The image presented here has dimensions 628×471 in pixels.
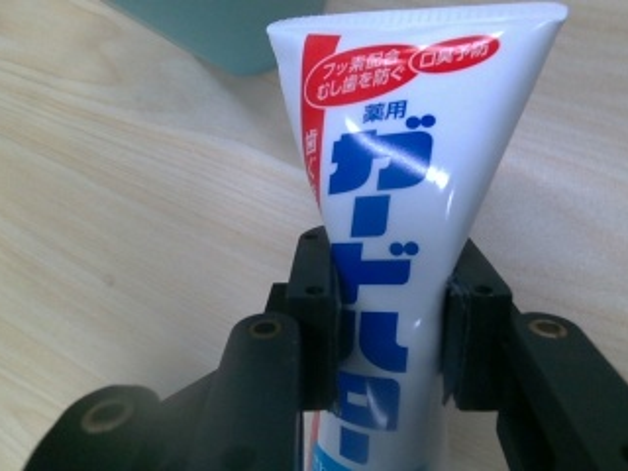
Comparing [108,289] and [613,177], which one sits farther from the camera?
[108,289]

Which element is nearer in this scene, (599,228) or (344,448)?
(344,448)

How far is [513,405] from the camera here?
0.218ft

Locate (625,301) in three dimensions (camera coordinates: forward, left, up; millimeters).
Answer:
(138, -106, -23)

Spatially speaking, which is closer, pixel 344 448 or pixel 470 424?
pixel 344 448

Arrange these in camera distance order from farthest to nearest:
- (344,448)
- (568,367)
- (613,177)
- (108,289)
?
(108,289), (613,177), (344,448), (568,367)

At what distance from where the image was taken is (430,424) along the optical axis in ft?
0.254

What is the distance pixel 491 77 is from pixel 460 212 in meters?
0.021

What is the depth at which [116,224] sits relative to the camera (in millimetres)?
203

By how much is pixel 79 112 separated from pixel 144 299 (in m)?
0.097

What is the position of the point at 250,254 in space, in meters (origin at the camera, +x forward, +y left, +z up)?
(0.181, 0.026, -0.008)

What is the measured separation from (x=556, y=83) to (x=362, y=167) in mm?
119

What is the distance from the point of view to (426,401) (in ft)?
0.248

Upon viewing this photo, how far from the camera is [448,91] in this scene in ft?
0.212

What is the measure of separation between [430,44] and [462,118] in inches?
0.50

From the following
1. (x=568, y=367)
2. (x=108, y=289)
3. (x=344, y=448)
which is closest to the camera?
(x=568, y=367)

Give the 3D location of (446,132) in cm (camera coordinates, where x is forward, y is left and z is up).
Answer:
(6.5, -2.1, 1.6)

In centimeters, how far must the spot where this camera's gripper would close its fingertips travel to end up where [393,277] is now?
4.1

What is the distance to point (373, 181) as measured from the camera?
6.9 centimetres

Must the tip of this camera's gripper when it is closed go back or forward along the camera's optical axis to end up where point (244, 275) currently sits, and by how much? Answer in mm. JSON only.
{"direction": "forward", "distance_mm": 70}

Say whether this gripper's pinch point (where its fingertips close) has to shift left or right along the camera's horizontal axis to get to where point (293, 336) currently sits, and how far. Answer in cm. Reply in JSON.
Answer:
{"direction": "left", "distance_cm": 2.0}

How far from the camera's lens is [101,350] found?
0.202 metres

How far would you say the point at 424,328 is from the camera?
0.073 meters

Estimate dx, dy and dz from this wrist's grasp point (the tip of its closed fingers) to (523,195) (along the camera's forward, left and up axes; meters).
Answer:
(0.038, -0.059, 0.021)

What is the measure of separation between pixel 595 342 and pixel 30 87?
0.909ft

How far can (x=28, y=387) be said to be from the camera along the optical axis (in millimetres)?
213

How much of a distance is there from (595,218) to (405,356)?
0.361 feet
